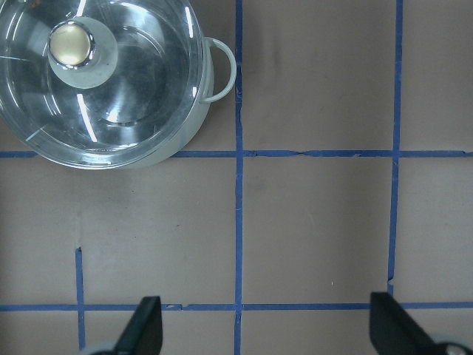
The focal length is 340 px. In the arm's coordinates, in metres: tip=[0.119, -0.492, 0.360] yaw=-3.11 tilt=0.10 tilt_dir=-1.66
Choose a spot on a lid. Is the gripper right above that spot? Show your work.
Lid: pixel (100, 75)
Going straight down, the gripper lands at: (244, 212)
Gap right in the image: about -0.140 m
Gap up in the image: about 0.159 m
Image right, in the arm's axes = (cos(yaw), sin(yaw)) = (cos(-3.11), sin(-3.11)) = (-1.000, -0.032)
Image up, in the arm's axes = (-sin(yaw), cos(yaw)) = (0.032, -1.000)
Move = gap right * image right + gap up * image up = -0.140 * (-1.000, -0.032) + 0.159 * (0.032, -1.000) = (0.145, -0.155) m
New position = tip + move = (0.119, -0.492) + (0.145, -0.155) = (0.264, -0.647) m
Length of the move = sqrt(0.145^2 + (-0.155)^2) = 0.212 m
Lined up (within 0.02 m)? 0.212 >= 0.02, so no
